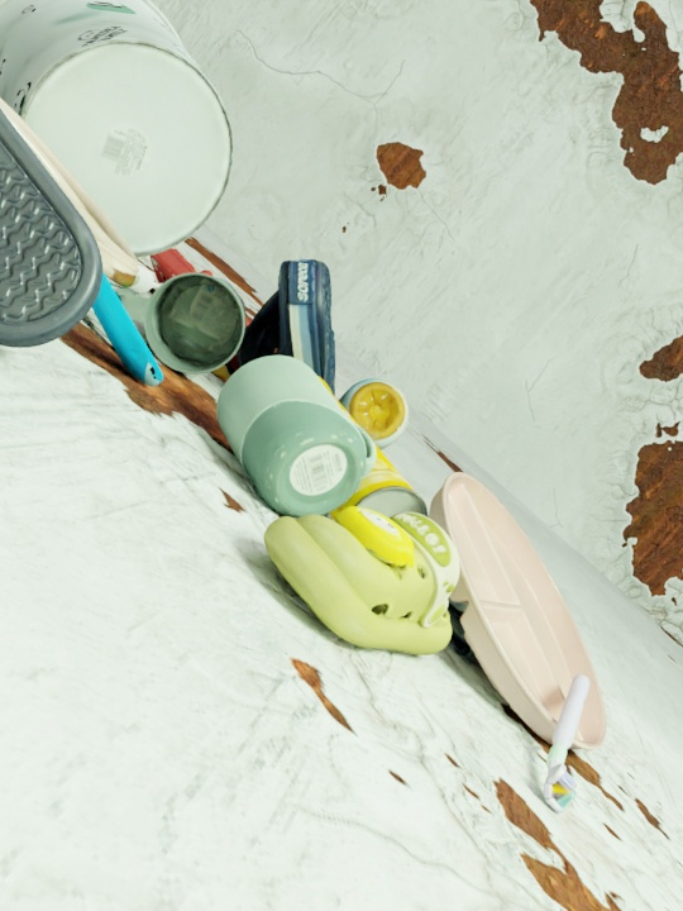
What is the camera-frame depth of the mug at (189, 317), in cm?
100.5
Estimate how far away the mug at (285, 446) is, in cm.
83.7
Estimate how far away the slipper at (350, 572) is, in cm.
70.5
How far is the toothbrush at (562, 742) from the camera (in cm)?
76.5
